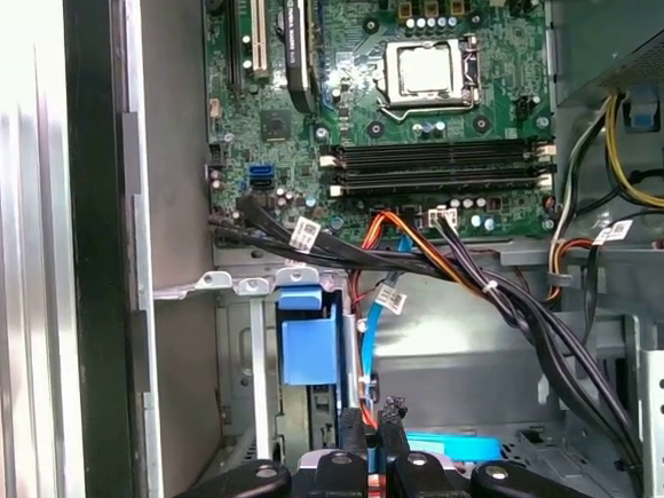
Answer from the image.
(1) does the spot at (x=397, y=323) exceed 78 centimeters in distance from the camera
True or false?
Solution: False.
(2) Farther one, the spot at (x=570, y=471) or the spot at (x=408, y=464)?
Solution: The spot at (x=570, y=471).
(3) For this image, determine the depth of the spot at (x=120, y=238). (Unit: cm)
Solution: 16.9 centimeters.
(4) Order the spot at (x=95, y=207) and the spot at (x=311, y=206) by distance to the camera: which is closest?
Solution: The spot at (x=95, y=207).
